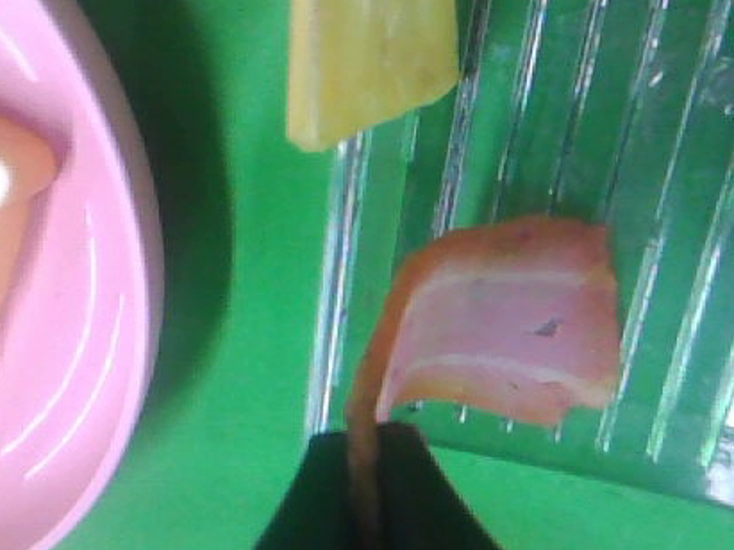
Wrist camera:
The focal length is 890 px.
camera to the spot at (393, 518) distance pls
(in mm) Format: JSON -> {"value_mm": 93}
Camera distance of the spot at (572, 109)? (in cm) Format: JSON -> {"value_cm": 18.4}
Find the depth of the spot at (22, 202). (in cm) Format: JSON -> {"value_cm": 19.7}
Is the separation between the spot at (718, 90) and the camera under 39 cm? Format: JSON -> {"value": true}
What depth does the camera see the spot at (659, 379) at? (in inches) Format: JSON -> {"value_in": 7.9}
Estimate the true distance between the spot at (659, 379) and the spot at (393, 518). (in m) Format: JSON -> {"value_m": 0.125}
